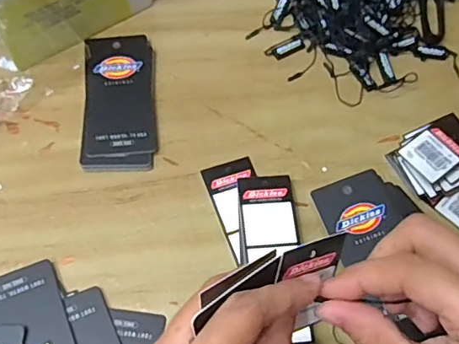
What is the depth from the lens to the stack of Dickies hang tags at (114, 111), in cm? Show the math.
Opposite edges: (119, 36), (119, 171)
Actual size across the view ≈ 10.3 cm
Apparent size = 171 - 36 = 135 px
Focal length ≈ 530 px
Depth = focal length * actual size / apparent size = 530 * 10.3 / 135 = 40.4 cm
